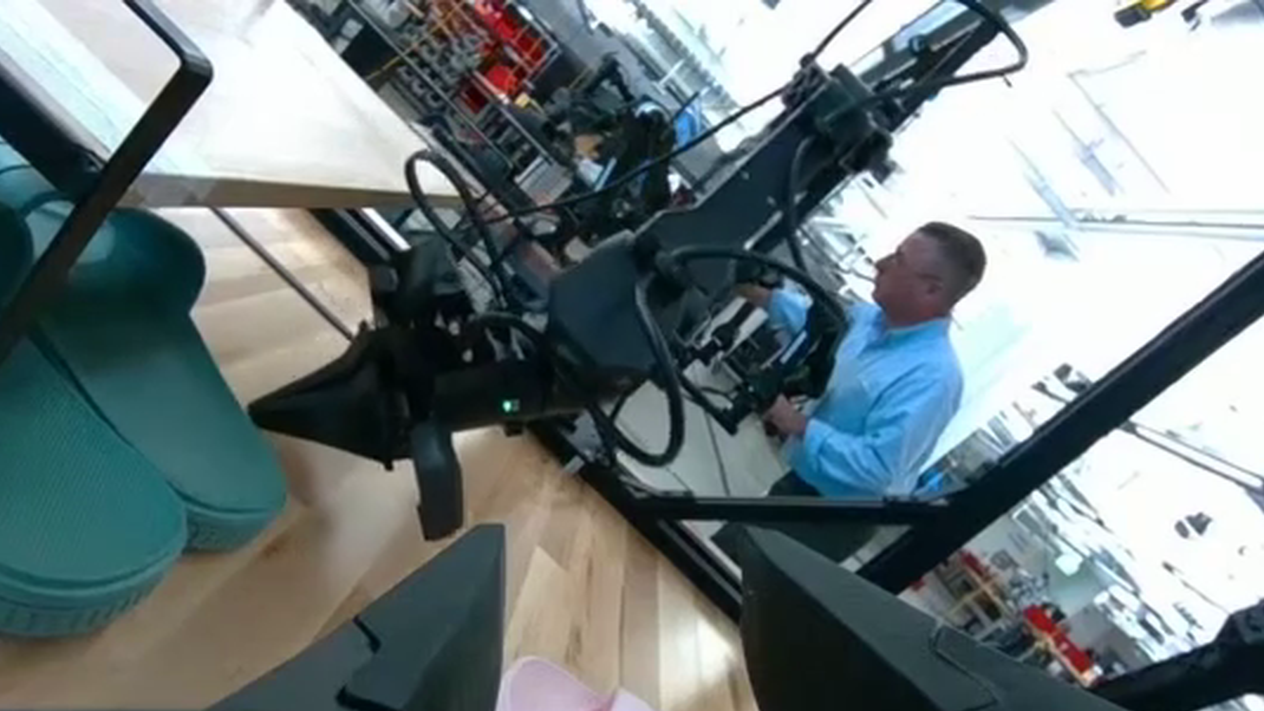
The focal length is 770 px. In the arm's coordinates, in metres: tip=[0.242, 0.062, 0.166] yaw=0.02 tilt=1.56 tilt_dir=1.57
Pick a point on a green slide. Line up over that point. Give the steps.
Green slide: pixel (36, 535)
Where the gripper would land: below the picture
Gap right in the picture ≈ -0.085 m
Gap up in the picture ≈ 0.101 m
Picture right, in the arm's axes = (cos(yaw), sin(yaw)) = (cos(0.02), sin(0.02)) = (1.000, 0.020)
Picture up, in the arm's axes = (-sin(yaw), cos(yaw)) = (-0.020, 1.000)
Move = gap right * picture right + gap up * picture up = -0.085 * (1.000, 0.020) + 0.101 * (-0.020, 1.000) = (-0.087, 0.099) m
Target = tip + move = (0.242, 0.062) + (-0.087, 0.099) = (0.155, 0.161) m
Distance to move = sqrt((-0.087)^2 + 0.099^2) = 0.132 m
Lined up to begin with (within 0.02 m)? 0.132 >= 0.02, so no
